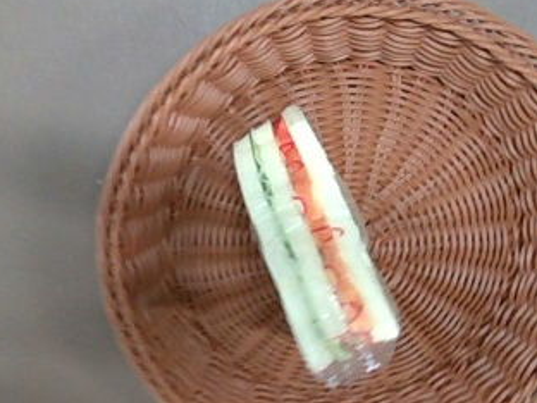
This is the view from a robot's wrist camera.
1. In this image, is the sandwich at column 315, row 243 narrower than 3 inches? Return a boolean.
True
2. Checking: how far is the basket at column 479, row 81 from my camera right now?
Maybe 14.7 inches.
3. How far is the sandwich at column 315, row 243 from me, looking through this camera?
Depth: 13.4 inches.
